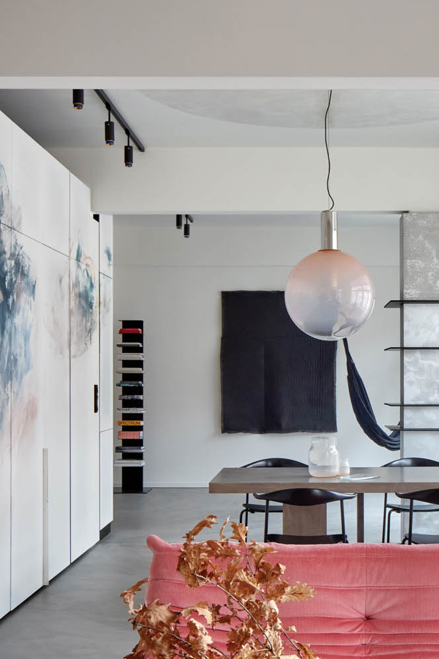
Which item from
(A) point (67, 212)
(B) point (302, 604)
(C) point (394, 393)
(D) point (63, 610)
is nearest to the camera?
(B) point (302, 604)

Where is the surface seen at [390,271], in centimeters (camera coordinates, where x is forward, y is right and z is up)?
(1064, 175, 60)

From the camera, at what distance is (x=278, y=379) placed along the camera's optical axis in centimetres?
1081

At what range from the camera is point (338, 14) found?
12.9 feet

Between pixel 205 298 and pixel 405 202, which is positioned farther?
pixel 205 298

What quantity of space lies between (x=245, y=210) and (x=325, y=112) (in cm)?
145

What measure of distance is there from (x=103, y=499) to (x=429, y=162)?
138 inches

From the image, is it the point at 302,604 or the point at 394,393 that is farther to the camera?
the point at 394,393

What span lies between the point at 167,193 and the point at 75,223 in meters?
0.86

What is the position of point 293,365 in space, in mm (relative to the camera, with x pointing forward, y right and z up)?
(10770, 757, -356)

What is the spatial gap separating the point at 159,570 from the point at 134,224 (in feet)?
23.3

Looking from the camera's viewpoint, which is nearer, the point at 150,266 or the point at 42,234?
the point at 42,234

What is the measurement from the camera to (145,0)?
13.1ft

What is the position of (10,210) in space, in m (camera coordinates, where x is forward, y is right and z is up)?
(5.53, -1.08, 0.62)

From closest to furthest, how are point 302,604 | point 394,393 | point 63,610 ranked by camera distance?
point 302,604
point 63,610
point 394,393

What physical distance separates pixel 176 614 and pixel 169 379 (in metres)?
9.21

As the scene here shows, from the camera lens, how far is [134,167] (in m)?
7.68

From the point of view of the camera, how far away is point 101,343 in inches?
313

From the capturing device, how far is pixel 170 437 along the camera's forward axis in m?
11.0

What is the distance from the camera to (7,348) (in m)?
5.51

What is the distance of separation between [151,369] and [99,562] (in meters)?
4.04

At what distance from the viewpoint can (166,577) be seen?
376cm

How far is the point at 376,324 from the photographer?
35.2ft
